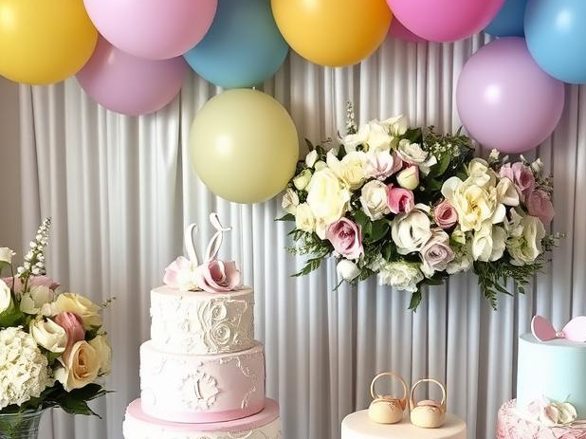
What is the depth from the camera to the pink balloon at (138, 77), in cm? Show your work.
Edges: (77, 74), (177, 97)
True span across the line of sight ≈ 24.3 cm
Span in pixels = √((177 - 77)² + (97 - 74)²) = 103 px
Focal length ≈ 1000 px
Distance = focal length × true span / span in pixels = 1000 × 24.3 / 103 = 235.9 cm
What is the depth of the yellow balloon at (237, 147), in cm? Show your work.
Edges: (244, 88), (244, 205)
True span across the line of sight ≈ 27.2 cm
Span in pixels = 205 - 88 = 117 px
Distance = focal length × true span / span in pixels = 1000 × 27.2 / 117 = 232.5 cm
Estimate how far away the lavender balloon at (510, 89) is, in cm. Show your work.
Edges: (511, 38), (511, 154)
True span across the line of sight ≈ 26.8 cm
Span in pixels = 154 - 38 = 116 px
Distance = focal length × true span / span in pixels = 1000 × 26.8 / 116 = 231.0 cm
